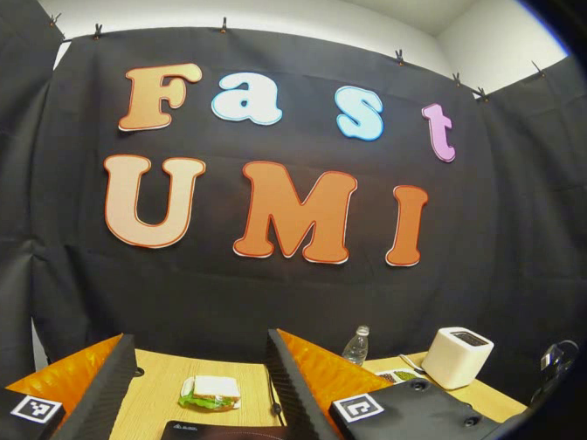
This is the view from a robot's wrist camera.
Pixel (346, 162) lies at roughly 33.5 in from the camera.
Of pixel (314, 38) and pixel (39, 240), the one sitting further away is pixel (314, 38).
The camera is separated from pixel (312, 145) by 33.1 in.
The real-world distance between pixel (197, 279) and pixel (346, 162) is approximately 24.1 in.
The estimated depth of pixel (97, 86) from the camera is 28.7 in.
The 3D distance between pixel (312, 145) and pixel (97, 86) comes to 32.1 in.
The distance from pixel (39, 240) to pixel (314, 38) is 51.3 in.
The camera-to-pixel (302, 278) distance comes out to 33.2 in.
